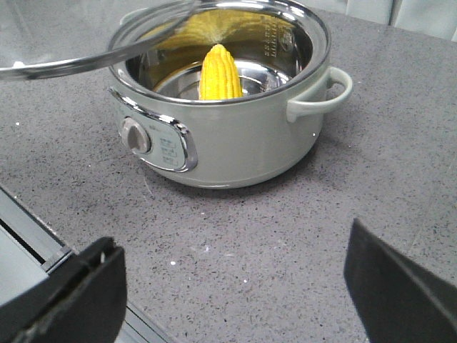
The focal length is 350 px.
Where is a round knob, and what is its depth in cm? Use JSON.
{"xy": [136, 137], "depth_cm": 35.3}
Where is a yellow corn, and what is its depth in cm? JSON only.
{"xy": [219, 82], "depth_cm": 39.8}
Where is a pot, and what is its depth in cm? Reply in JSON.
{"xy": [238, 142], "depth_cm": 33.3}
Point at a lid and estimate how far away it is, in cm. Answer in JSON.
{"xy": [51, 38], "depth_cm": 70.5}
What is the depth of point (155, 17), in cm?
43.9
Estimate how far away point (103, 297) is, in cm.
10.1
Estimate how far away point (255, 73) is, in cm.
48.3
